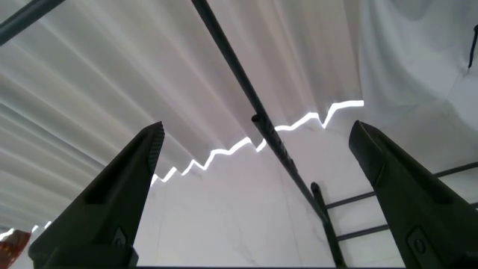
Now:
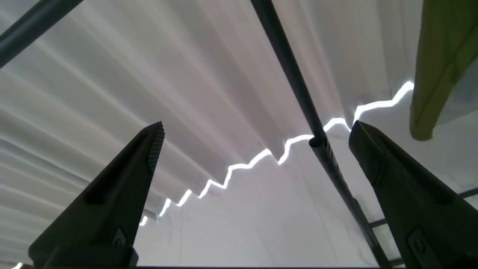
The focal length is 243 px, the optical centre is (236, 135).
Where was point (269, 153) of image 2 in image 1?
[249, 141]
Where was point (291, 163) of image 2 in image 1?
[267, 151]
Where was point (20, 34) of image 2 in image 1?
[30, 18]
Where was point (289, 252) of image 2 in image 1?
[254, 227]
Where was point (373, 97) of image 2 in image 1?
[346, 96]
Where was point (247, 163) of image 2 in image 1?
[228, 149]
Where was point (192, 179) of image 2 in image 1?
[177, 159]
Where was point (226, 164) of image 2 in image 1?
[209, 149]
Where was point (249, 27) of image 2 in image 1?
[231, 23]
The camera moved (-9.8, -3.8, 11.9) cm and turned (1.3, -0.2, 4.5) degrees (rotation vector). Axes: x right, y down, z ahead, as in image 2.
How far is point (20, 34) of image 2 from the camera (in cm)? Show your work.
In image 1: (30, 18)
Lens distortion: small
Without the rotation = (30, 18) rotated by (-1.3, 0.2, -4.5) degrees = (25, 41)
Parallax in y = 41 − 34 = 7 px, too small to triangulate
Depth by eye ≈ 29.9 cm
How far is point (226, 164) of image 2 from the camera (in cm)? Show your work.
In image 1: (209, 149)
Lens distortion: small
Without the rotation = (209, 149) rotated by (-1.3, 0.2, -4.5) degrees = (211, 157)
Parallax in x = 211 − 226 = -15 px
Pixels from centre = 211 − 236 = -25 px
Depth = (focal length × move right − pixels from centre × move ahead) / parallax = (243 × (-9.8) − (-25) × 11.9) / (-15) = (-2381.4 − (-297.5)) / (-15) = -2083.9 / (-15) = 138.9 cm
